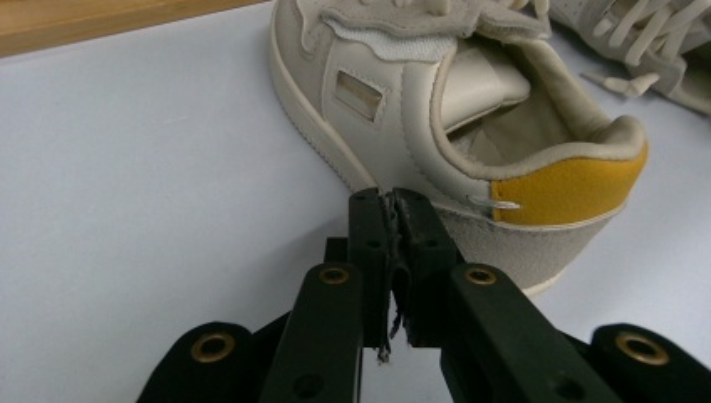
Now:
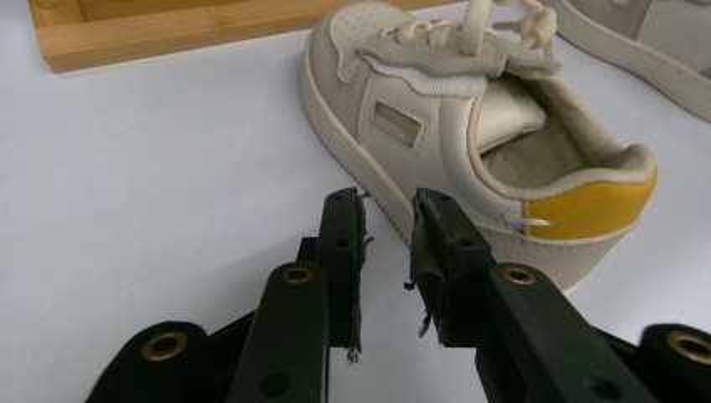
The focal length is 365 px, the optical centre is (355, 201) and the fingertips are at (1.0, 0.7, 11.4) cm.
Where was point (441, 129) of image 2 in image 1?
[403, 99]
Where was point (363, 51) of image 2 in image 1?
[326, 15]
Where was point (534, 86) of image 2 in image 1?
[516, 52]
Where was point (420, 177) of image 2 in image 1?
[382, 154]
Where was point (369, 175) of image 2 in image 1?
[335, 154]
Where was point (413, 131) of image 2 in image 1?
[374, 103]
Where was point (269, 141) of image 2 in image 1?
[234, 124]
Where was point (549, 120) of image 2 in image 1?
[533, 91]
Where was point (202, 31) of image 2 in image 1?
[155, 5]
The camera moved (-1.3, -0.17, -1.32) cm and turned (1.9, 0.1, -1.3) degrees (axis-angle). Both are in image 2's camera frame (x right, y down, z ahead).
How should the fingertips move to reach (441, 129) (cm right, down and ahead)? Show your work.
Same point in image 1: (403, 99)
Lens distortion: small
Corrected for the turn = (403, 99) rotated by (-1.9, -0.1, 1.3) degrees = (404, 113)
Shift in x = 404 - 441 = -37 px
Pixels from centre = 404 - 355 = 49 px
Depth = (focal length · move right - pixels from centre · move ahead) / shift = (365 · (-1.3) - 49 · (-1.32)) / (-37) = (-474.5 - (-64.68)) / (-37) = -409.82 / (-37) = 11.1 cm
Right of the camera = (x - centre x) · depth / focal length = (441 - 355) · 11.1 / 365 = 2.6 cm
Down from the camera = (y - centre y) · depth / focal length = (129 - 201) · 11.1 / 365 = -2.2 cm
From the fingertips = (right, down, depth) - fingertips = (2.6, -2.2, 11.1) - (1.0, 0.7, 11.4) = (1.6, -2.9, -0.3) cm
Between the fingers? no
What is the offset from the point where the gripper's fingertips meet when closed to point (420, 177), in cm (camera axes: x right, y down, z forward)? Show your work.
Same point in image 1: (382, 154)
Lens distortion: small
Corrected for the turn = (382, 154) rotated by (-1.9, -0.1, 1.3) degrees = (382, 167)
Shift in x = 382 - 420 = -38 px
Pixels from centre = 382 - 355 = 27 px
Depth = (focal length · move right - pixels from centre · move ahead) / shift = (365 · (-1.3) - 27 · (-1.32)) / (-38) = (-474.5 - (-35.64)) / (-38) = -438.86 / (-38) = 11.5 cm
Right of the camera = (x - centre x) · depth / focal length = (420 - 355) · 11.5 / 365 = 2.0 cm
Down from the camera = (y - centre y) · depth / focal length = (177 - 201) · 11.5 / 365 = -0.8 cm
From the fingertips = (right, down, depth) - fingertips = (2.0, -0.8, 11.5) - (1.0, 0.7, 11.4) = (1.0, -1.5, 0.1) cm
Between the fingers? maybe
